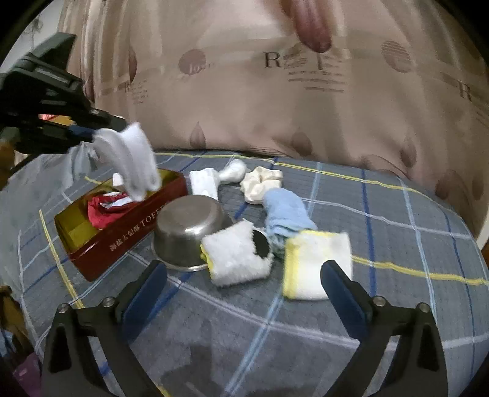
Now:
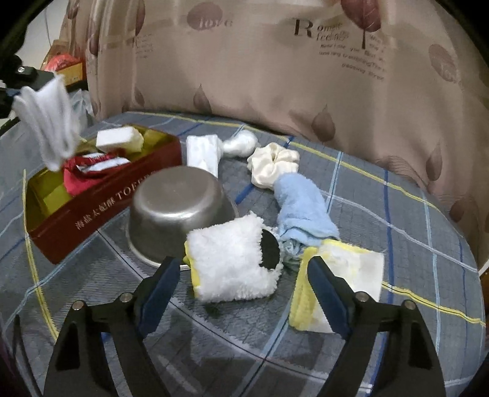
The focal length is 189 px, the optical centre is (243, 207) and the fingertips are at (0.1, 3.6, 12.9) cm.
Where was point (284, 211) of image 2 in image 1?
[269, 216]
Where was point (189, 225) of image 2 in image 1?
[202, 234]
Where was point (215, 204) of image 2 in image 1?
[219, 219]
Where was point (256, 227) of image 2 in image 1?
[248, 228]
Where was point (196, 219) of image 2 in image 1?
[206, 230]
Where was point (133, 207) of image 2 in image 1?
[157, 229]
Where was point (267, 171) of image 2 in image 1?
[256, 190]
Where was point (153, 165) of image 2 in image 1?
[165, 197]
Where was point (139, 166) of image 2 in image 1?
[154, 199]
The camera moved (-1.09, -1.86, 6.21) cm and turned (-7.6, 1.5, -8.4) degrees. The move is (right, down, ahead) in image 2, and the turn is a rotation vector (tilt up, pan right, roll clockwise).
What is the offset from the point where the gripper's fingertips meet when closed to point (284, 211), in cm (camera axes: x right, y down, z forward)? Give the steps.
Match in image 1: (269, 216)
Lens distortion: small
Corrected for the turn = (269, 216) rotated by (7.6, -1.5, 8.4) degrees = (264, 194)
Parallax in x = 264 − 284 = -20 px
Pixels from centre = 264 − 243 = 21 px
Depth = (focal length × move right − pixels from centre × move ahead) ÷ parallax = (189 × (-1.09) − 21 × 6.21) ÷ (-20) = (-206.01 − 130.41) ÷ (-20) = -336.42 ÷ (-20) = 16.8 cm
Right of the camera ≈ 3.8 cm
Down from the camera ≈ 0.4 cm
Offset = (right, down, depth) − fingertips = (3.8, 0.4, 16.8) − (0.1, 3.6, 12.9) = (3.7, -3.2, 3.9) cm
Would closing now pinch that exact spot? no
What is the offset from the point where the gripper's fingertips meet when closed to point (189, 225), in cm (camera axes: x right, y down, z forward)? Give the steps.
Match in image 1: (202, 234)
Lens distortion: small
Corrected for the turn = (202, 234) rotated by (7.6, -1.5, 8.4) degrees = (195, 202)
Parallax in y = 202 − 225 = -23 px
Pixels from centre = 202 − 207 = -5 px
Depth = (focal length × move down − pixels from centre × move ahead) ÷ parallax = (189 × (-1.86) − (-5) × 6.21) ÷ (-23) = (-351.54 − (-31.05)) ÷ (-23) = -320.49 ÷ (-23) = 13.9 cm
Right of the camera = (x − centre x) × depth ÷ focal length = (189 − 243) × 13.9 ÷ 189 = -4.0 cm
Down from the camera = (y − centre y) × depth ÷ focal length = (225 − 207) × 13.9 ÷ 189 = 1.3 cm
Offset = (right, down, depth) − fingertips = (-4.0, 1.3, 13.9) − (0.1, 3.6, 12.9) = (-4.1, -2.3, 1.0) cm
Would closing now pinch that exact spot? no
